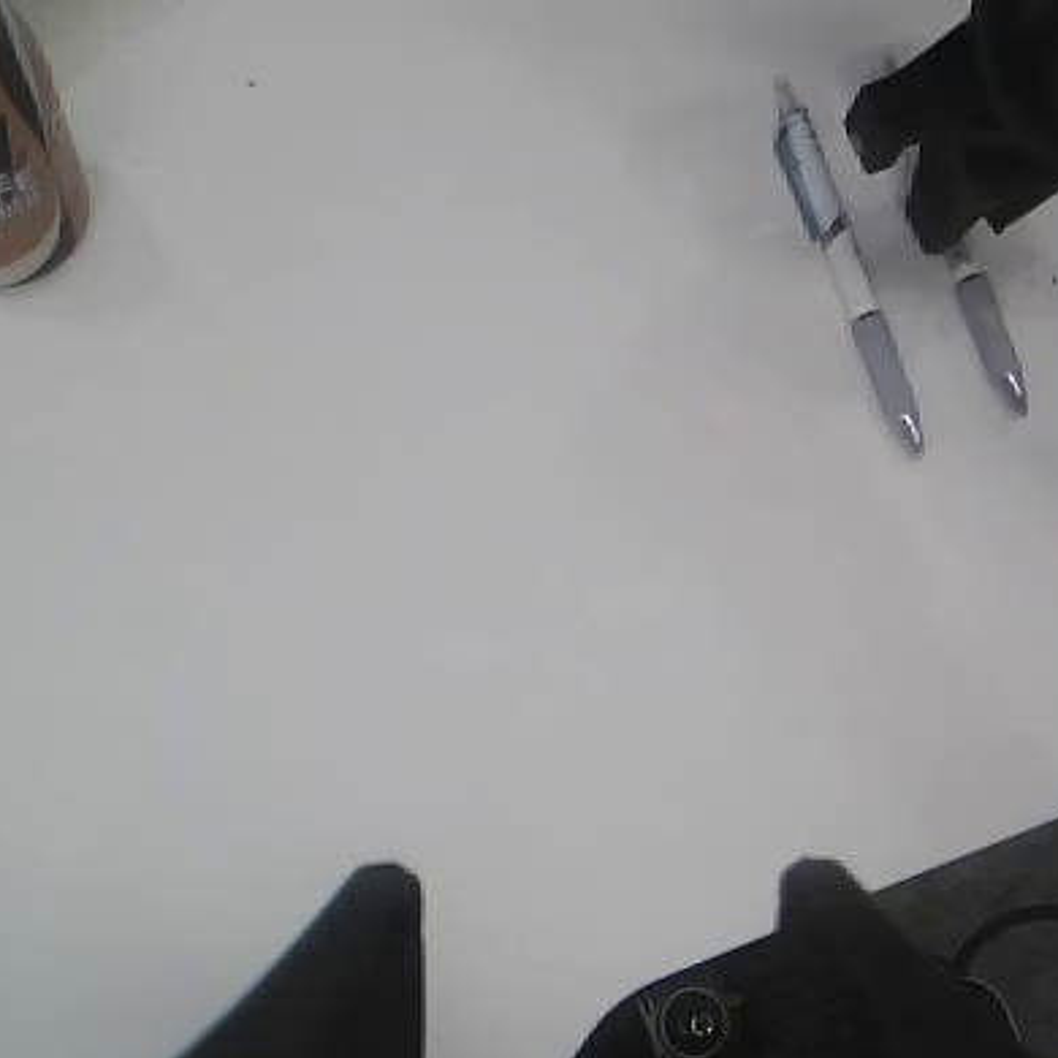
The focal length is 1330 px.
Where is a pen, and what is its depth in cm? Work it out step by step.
Location: (801, 161)
Endpoints: (776, 92), (914, 454)
Size in pixels = sqrt((914 - 776)^2 + (454 - 92)^2) = 387 px
Physical size: about 14.6 cm
Depth = focal length * physical size / size in pixels = 1330 * 14.6 / 387 = 50.2 cm
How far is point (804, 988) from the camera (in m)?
0.105
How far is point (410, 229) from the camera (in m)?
0.457
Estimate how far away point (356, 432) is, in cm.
43.7
